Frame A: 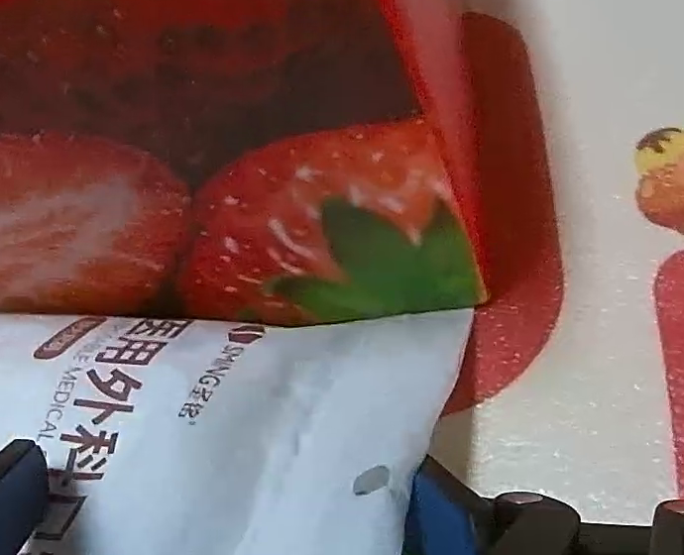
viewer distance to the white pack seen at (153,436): 0.15 meters.
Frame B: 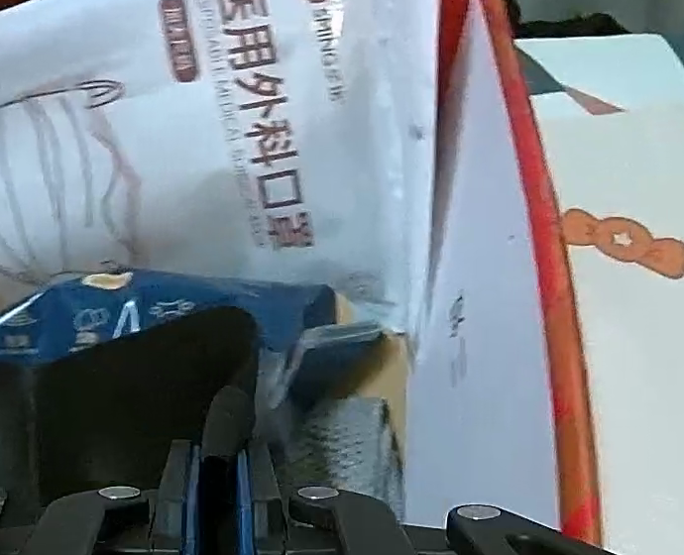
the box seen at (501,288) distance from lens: 0.17 meters.
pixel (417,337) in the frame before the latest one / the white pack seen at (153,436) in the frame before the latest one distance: 0.07 meters.
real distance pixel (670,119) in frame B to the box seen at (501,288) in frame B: 0.24 meters.
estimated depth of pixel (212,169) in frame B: 0.25 meters.
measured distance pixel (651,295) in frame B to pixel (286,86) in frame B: 0.17 meters.
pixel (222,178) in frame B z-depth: 0.25 meters.
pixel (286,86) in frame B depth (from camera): 0.23 meters.
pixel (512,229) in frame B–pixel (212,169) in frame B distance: 0.12 meters.
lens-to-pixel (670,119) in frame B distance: 0.35 meters.
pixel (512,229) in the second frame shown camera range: 0.17 meters.
